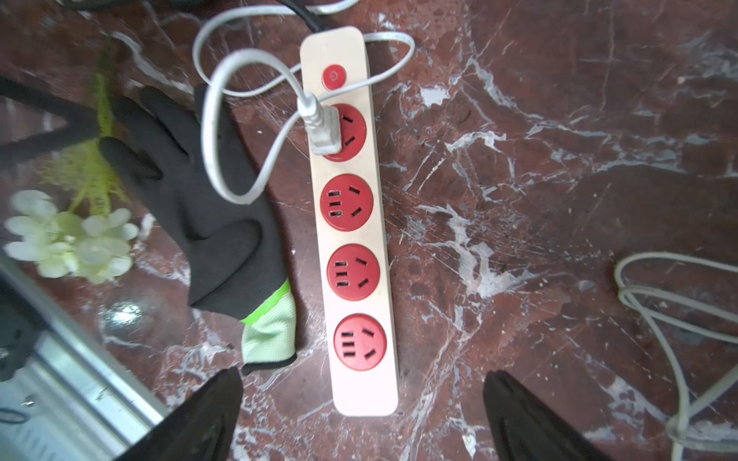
distance from camera to the button @ (333, 77) (inches)? Just the number.
7.0

Which one is more distant from the lens: the surface at (131, 62) or the surface at (647, 422)?
surface at (131, 62)

So which is further, the surface at (533, 214) or the surface at (52, 75)?
surface at (52, 75)

Range to the surface at (205, 93) (inches)? Just the number.
8.2

What's the range from the camera to the surface at (554, 367) (inches)? Just the number.
7.4

